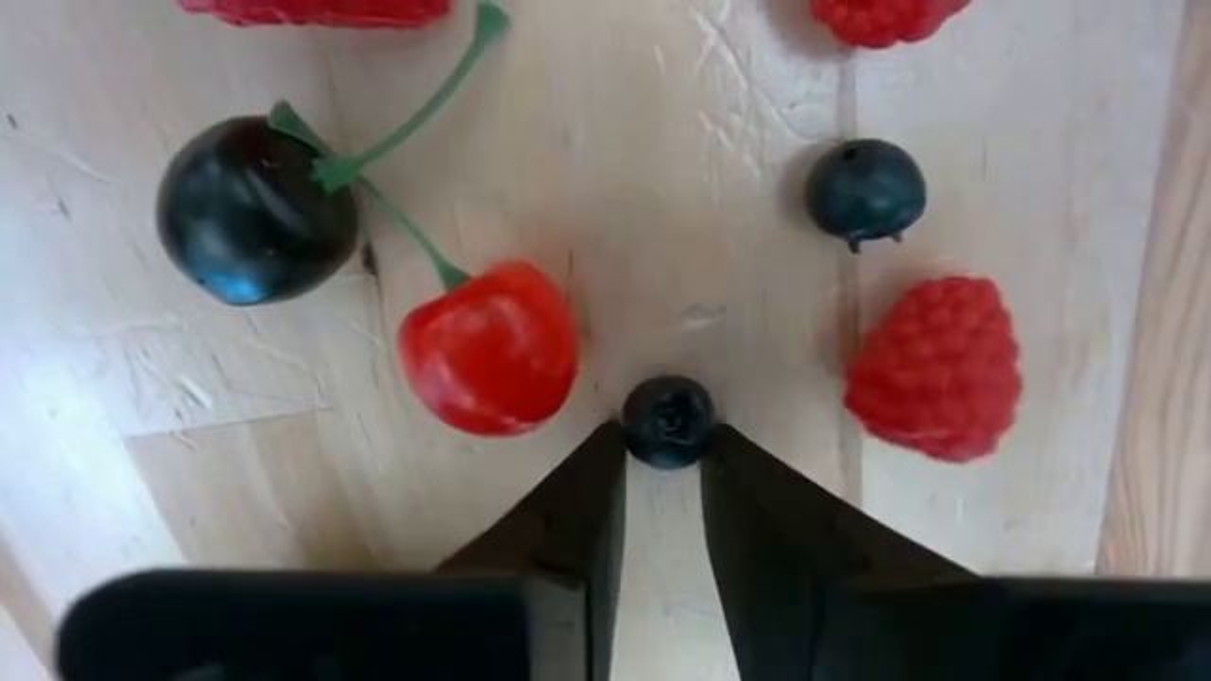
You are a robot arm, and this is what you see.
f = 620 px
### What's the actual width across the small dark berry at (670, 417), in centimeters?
around 1.5 centimeters

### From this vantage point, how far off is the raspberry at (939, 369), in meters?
around 0.085 meters

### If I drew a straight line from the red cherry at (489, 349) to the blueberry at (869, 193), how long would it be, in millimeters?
around 53 millimeters

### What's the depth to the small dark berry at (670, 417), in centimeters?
around 9.6 centimeters

